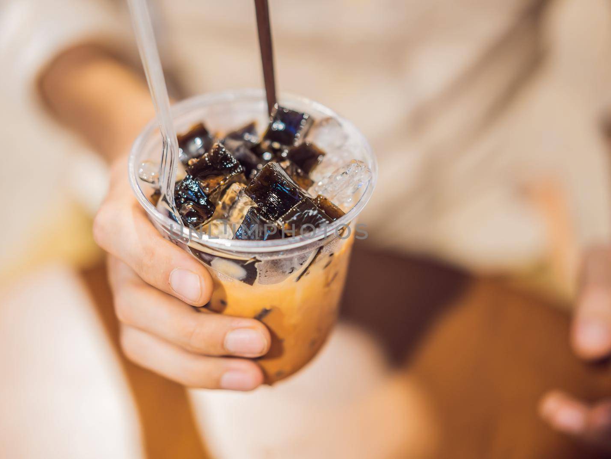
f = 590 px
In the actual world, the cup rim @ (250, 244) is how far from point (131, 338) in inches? approx. 4.0 inches
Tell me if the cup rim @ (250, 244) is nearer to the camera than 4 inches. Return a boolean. false
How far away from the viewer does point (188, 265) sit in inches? approx. 8.7 inches
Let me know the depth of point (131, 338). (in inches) approx. 10.8 inches
